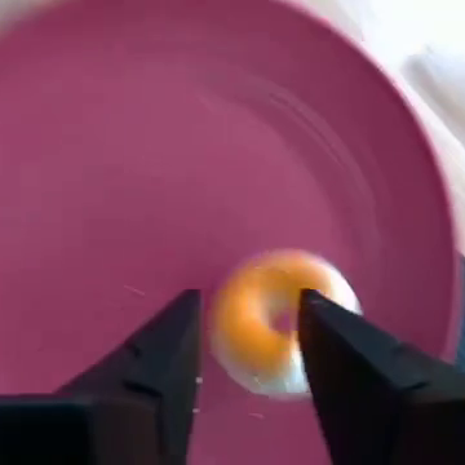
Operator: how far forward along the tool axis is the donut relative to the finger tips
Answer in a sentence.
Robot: Depth-wise, along the approach, the donut lies in front of the fingers by 0.009 meters.
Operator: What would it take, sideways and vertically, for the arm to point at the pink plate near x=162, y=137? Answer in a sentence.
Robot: Aligning the claw with the pink plate in the gripper frame takes 0.030 meters left and 0.034 meters up.
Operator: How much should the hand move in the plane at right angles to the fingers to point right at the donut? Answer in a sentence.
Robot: To center the donut on the tool axis, the gripper moves 0.002 meters right and 0.021 meters down.
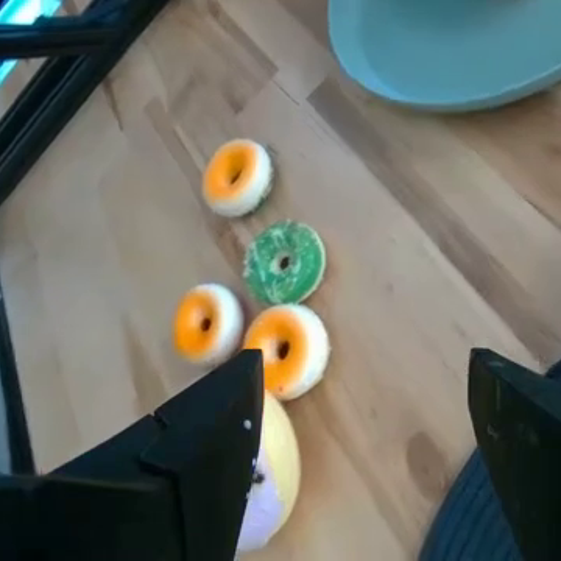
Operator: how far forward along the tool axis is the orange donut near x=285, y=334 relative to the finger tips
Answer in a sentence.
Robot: Depth-wise, along the approach, the orange donut near x=285, y=334 lies in front of the fingers by 0.139 meters.
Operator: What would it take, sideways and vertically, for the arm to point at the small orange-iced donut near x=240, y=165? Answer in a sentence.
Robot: Aligning the claw with the small orange-iced donut near x=240, y=165 in the gripper frame takes 0.063 meters left and 0.012 meters up.
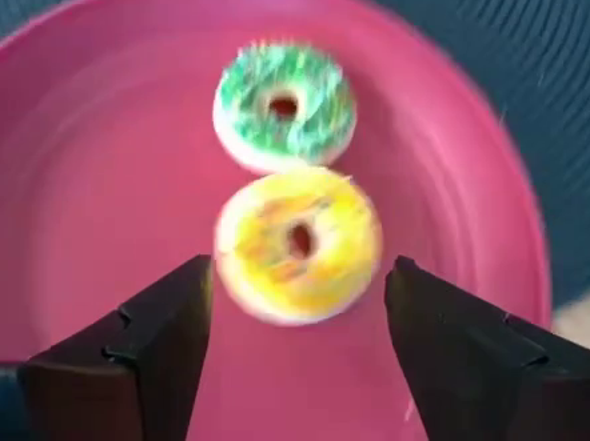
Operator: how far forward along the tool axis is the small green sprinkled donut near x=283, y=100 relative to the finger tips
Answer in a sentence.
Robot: Depth-wise, along the approach, the small green sprinkled donut near x=283, y=100 lies in front of the fingers by 0.046 meters.
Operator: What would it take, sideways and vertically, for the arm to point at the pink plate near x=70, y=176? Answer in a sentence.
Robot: Aligning the claw with the pink plate in the gripper frame takes 0.075 meters left and 0.016 meters up.
